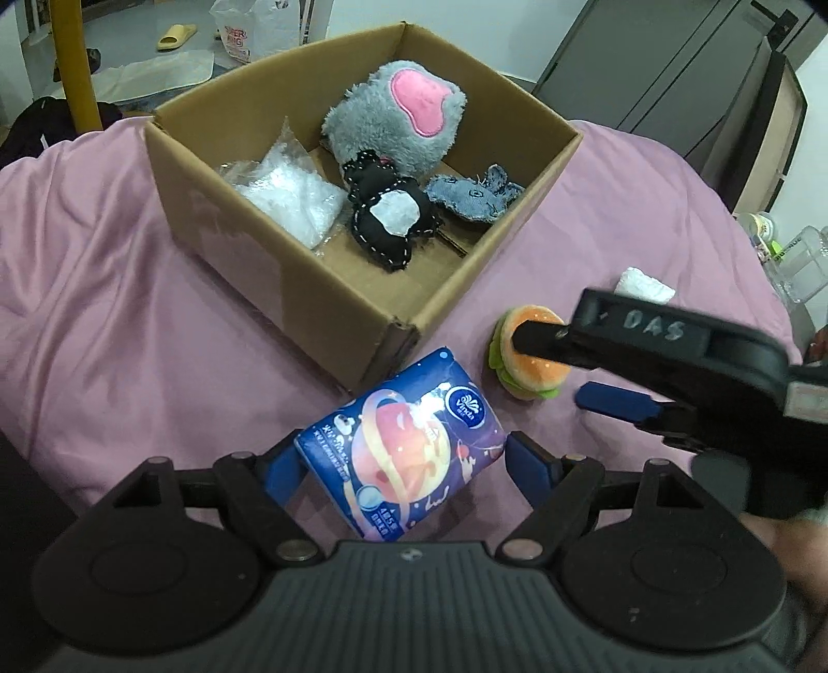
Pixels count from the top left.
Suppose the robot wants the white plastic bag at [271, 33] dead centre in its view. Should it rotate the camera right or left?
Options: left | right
left
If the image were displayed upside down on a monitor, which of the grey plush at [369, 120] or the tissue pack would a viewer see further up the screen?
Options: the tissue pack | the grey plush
the tissue pack
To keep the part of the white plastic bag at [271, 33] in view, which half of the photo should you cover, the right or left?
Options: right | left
right
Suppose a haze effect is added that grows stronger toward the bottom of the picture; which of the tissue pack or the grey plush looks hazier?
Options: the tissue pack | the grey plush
the tissue pack
